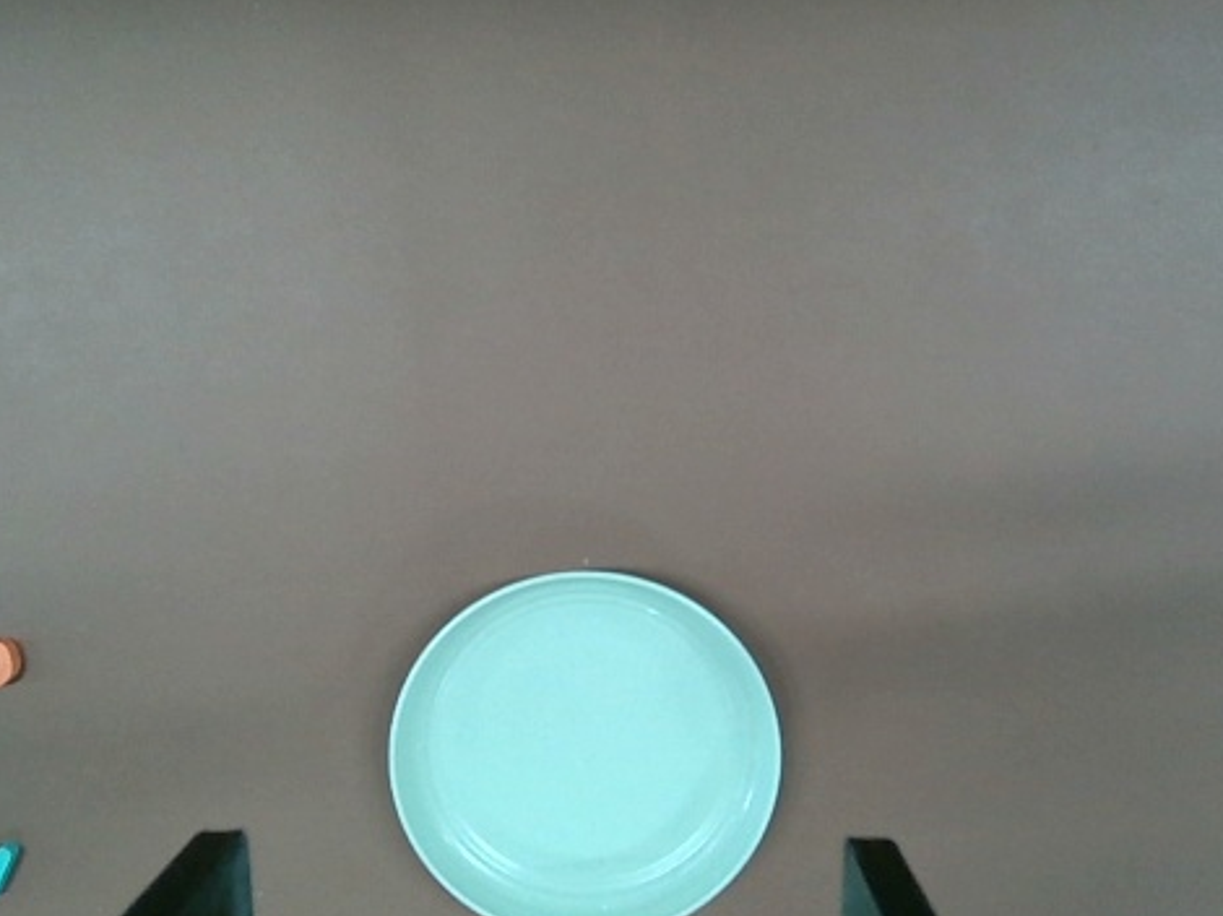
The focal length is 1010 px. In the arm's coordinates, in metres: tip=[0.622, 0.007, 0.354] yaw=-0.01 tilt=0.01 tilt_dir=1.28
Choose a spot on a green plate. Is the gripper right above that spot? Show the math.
Green plate: pixel (586, 753)
Where the gripper would land: (594, 533)
Gap right in the picture: about -0.006 m
Gap up in the picture: about -0.117 m
Picture right, in the arm's axes = (cos(yaw), sin(yaw)) = (cos(-0.01), sin(-0.01)) = (1.000, -0.010)
Picture up, in the arm's axes = (-sin(yaw), cos(yaw)) = (0.010, 1.000)
Move = gap right * picture right + gap up * picture up = -0.006 * (1.000, -0.010) + (-0.117) * (0.010, 1.000) = (-0.007, -0.117) m
Target = tip + move = (0.622, 0.007) + (-0.007, -0.117) = (0.615, -0.110) m
Distance to move = sqrt((-0.007)^2 + (-0.117)^2) = 0.117 m
Lined up (within 0.02 m)? 0.117 >= 0.02, so no
